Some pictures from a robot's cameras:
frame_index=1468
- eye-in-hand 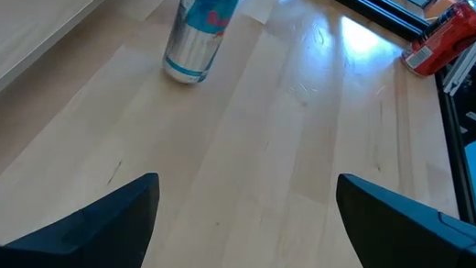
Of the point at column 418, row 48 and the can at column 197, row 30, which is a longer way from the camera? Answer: the point at column 418, row 48
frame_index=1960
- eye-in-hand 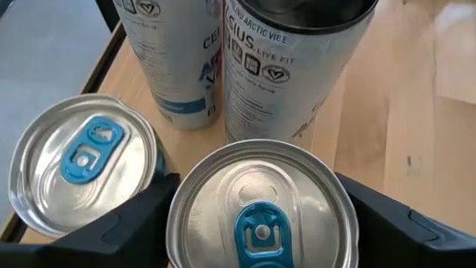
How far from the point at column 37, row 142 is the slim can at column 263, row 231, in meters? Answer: 0.085 m
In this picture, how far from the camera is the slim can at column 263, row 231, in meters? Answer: 0.085 m
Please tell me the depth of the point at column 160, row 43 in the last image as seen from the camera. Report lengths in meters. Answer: 0.151 m
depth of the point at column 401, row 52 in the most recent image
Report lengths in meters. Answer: 0.354 m
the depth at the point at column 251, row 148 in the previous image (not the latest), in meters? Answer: 0.322 m
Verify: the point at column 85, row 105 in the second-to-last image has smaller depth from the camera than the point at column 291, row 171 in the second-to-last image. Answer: yes
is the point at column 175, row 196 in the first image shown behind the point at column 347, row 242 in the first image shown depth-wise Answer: no
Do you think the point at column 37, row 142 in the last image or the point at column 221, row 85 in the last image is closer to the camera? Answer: the point at column 37, row 142 in the last image
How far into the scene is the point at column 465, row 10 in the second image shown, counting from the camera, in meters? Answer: 0.385 m
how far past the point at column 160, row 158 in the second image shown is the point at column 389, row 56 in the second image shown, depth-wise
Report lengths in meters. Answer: 0.245 m
